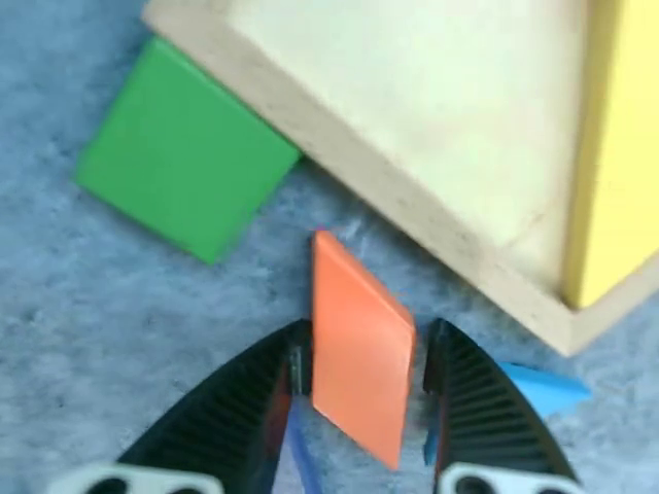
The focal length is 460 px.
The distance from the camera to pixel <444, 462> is 0.078 m.
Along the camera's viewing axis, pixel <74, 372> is 0.129 m out.
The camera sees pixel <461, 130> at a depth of 0.098 m.
